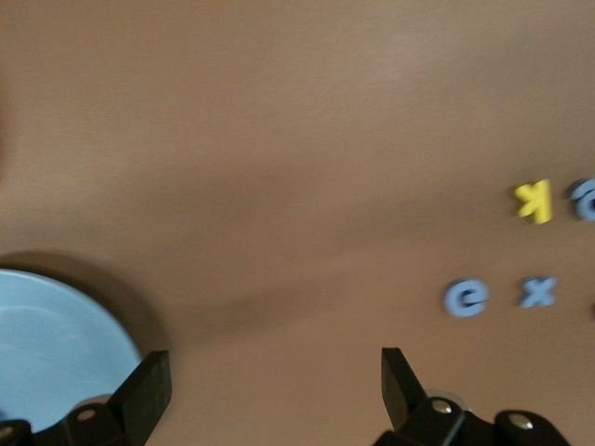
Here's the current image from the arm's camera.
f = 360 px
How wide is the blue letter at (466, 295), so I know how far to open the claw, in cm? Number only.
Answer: 3.4
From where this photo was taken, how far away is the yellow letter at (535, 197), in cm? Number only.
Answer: 26.8
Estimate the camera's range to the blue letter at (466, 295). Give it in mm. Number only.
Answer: 288
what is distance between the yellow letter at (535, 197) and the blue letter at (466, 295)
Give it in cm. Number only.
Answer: 9.1
